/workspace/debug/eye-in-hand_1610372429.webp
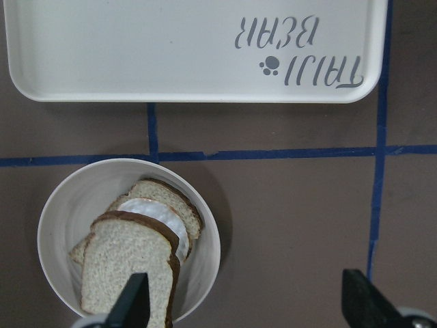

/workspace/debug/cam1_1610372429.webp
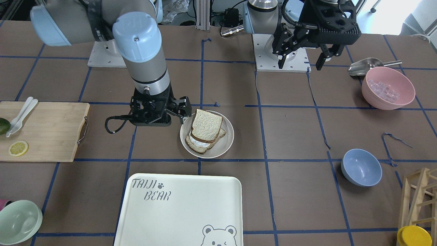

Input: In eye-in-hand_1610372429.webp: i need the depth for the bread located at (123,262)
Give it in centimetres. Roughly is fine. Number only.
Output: 32
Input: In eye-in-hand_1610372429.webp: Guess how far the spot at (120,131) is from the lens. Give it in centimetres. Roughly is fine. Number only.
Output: 35
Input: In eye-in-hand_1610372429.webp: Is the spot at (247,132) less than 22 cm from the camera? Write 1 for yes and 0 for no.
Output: 0
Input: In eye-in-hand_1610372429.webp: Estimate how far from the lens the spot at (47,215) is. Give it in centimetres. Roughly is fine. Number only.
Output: 34
